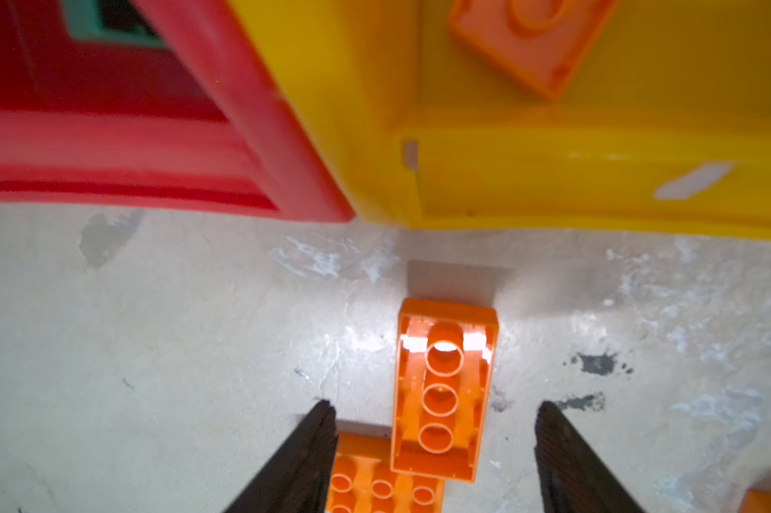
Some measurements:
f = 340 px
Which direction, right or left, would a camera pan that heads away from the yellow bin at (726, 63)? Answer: Left
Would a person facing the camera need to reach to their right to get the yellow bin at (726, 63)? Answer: No
